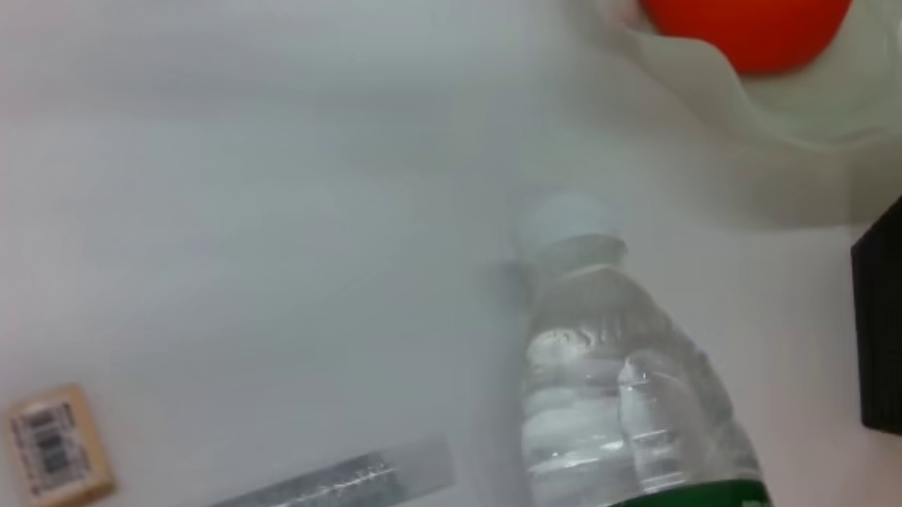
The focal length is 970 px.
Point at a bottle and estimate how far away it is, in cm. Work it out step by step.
Pixel: (628, 427)
Opposite edges: (523, 464), (727, 396)
Size in the image = √((727 − 523)² + (464 − 396)²) = 215 px
Physical size ≈ 5.7 cm
Depth = focal length × physical size ÷ size in the image = 970 × 5.7 ÷ 215 = 25.7 cm
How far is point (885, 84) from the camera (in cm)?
40.2
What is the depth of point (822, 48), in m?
0.393
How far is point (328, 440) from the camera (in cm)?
28.9
